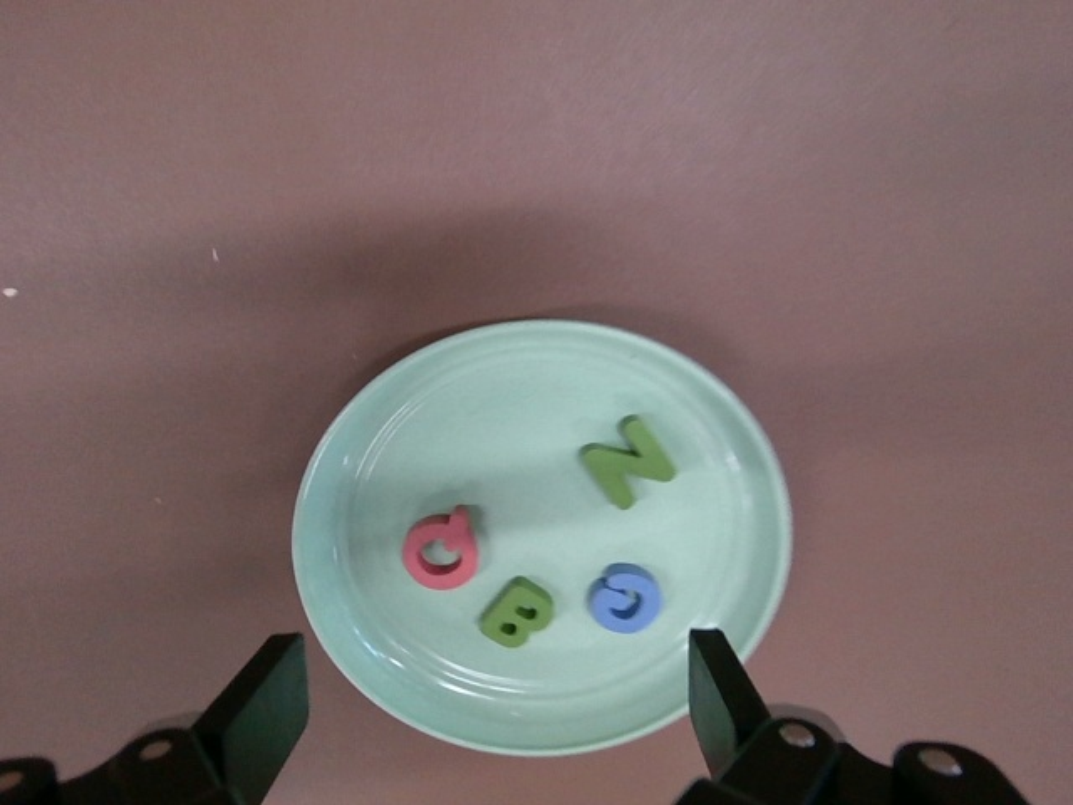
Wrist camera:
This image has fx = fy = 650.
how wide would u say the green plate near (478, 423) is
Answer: 19.5 cm
